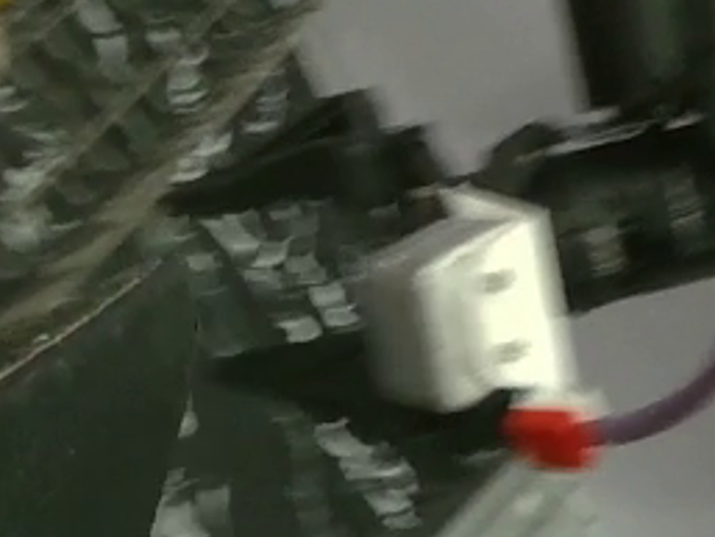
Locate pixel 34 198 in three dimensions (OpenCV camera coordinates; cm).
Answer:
(-15.9, -3.6, 57.6)

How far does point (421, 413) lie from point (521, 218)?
0.192 feet

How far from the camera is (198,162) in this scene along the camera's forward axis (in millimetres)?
654

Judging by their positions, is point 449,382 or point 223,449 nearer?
point 449,382

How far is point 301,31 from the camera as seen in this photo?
0.747 meters

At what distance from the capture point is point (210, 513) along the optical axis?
0.601m

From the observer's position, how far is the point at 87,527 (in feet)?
0.407

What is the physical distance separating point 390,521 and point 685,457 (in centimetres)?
20.5

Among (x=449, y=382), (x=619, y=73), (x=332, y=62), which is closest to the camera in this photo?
(x=449, y=382)

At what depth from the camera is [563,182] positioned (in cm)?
35.9

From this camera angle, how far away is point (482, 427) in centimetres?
28.7

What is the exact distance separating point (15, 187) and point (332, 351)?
0.232 meters

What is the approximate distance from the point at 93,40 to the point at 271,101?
0.127m

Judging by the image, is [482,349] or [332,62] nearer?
[482,349]

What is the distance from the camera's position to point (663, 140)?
361 mm

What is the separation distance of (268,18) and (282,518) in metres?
0.318

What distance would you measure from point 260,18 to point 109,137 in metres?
0.157

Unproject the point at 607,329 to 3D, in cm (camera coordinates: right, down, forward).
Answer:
(16.8, 4.1, 72.6)

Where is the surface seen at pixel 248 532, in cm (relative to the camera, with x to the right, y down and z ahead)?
(-5.5, 14.0, 61.6)

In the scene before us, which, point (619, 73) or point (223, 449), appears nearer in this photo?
point (619, 73)

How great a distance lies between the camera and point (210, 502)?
23.76 inches

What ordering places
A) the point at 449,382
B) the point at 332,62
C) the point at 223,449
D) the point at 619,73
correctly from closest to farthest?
the point at 449,382, the point at 619,73, the point at 223,449, the point at 332,62

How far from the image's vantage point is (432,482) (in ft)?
2.372
